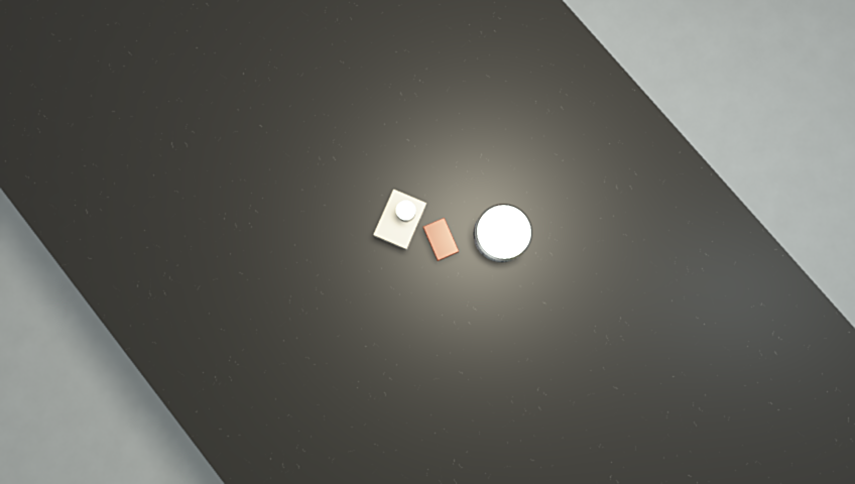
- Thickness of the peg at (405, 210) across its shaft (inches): 1.0
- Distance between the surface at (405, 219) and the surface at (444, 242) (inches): 2.9
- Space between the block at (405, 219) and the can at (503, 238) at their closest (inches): 3.1
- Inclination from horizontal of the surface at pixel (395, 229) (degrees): 0
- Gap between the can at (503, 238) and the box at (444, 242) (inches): 1.1
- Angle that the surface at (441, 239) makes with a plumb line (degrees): 90
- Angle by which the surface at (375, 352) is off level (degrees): 0
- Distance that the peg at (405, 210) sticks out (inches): 1.1
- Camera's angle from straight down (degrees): 6
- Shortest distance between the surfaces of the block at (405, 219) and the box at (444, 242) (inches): 0.3
